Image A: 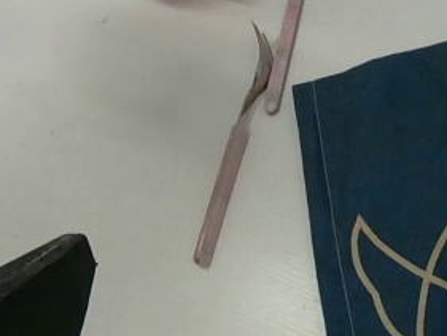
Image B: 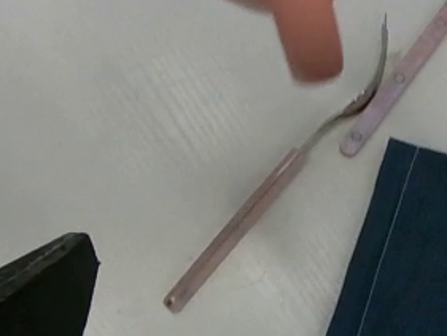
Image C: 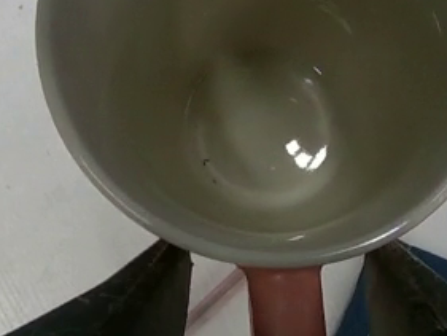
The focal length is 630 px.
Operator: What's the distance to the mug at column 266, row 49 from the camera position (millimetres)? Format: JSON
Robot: {"value_mm": 154}
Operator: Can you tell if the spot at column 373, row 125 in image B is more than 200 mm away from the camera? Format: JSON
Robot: {"value": true}
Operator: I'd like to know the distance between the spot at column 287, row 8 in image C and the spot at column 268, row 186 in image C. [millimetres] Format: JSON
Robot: {"value_mm": 44}
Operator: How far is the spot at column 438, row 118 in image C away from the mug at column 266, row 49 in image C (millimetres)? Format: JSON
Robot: {"value_mm": 49}
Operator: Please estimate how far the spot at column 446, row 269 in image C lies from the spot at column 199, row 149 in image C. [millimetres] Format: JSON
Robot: {"value_mm": 222}
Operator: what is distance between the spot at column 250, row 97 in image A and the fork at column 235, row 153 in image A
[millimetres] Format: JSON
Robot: {"value_mm": 52}
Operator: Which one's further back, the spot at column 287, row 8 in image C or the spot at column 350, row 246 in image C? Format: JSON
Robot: {"value": "spot at column 287, row 8 in image C"}
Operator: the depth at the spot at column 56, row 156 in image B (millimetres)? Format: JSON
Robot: {"value_mm": 382}
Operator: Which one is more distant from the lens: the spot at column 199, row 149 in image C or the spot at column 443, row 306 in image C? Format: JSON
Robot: {"value": "spot at column 199, row 149 in image C"}
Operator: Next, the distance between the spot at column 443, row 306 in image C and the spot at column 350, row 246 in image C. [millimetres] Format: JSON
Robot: {"value_mm": 20}
